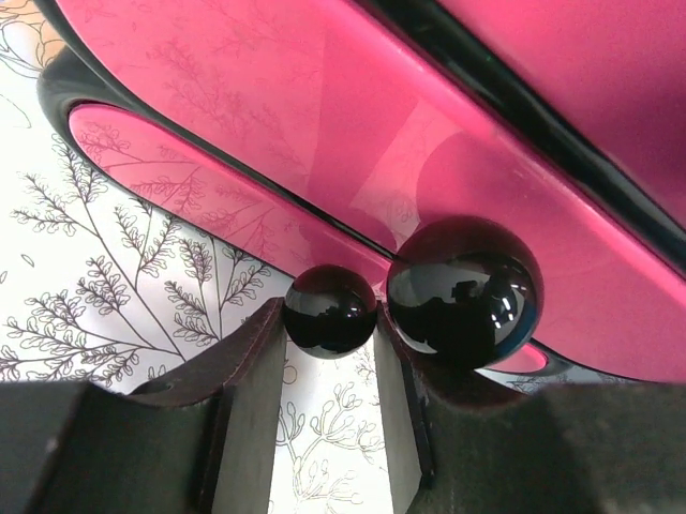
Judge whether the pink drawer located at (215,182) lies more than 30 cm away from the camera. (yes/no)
No

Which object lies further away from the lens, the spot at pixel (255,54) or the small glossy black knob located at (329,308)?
The small glossy black knob located at (329,308)

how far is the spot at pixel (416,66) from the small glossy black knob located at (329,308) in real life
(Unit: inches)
Approximately 3.1 in

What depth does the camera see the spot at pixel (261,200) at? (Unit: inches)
Approximately 4.7 in

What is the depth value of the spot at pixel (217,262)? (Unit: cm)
Approximately 15.7 cm

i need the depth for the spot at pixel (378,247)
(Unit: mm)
Approximately 123 mm

